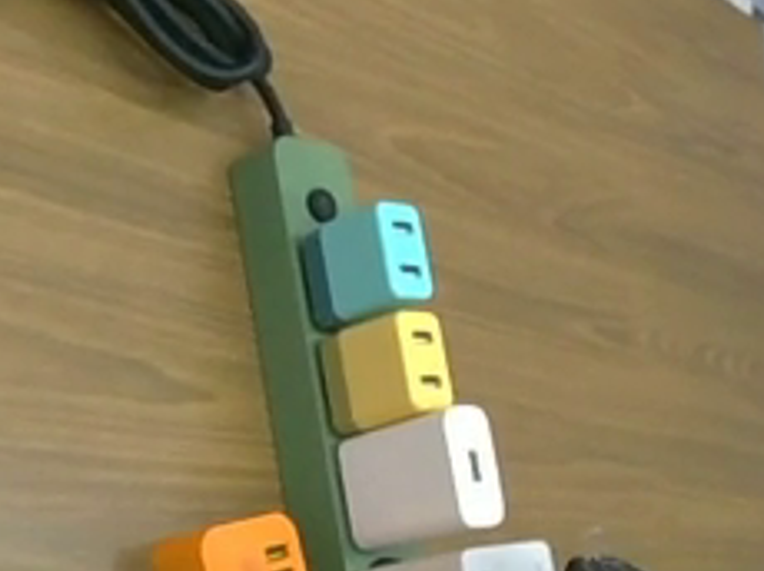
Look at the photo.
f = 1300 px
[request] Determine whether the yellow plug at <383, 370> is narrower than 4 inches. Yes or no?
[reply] yes
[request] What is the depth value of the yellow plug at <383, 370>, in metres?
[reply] approximately 0.50 metres
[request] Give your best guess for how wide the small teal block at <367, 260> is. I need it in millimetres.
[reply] approximately 51 millimetres
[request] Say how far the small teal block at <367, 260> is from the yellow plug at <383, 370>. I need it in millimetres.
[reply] approximately 44 millimetres
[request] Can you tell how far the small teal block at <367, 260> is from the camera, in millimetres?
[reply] approximately 506 millimetres
